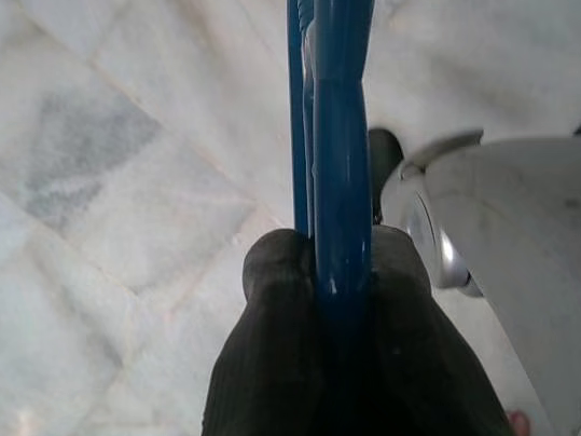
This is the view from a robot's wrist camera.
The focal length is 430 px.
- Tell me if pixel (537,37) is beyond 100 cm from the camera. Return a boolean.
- False
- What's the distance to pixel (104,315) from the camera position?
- Looks like 69.9 cm.
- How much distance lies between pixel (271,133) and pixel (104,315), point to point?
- ~40.1 cm
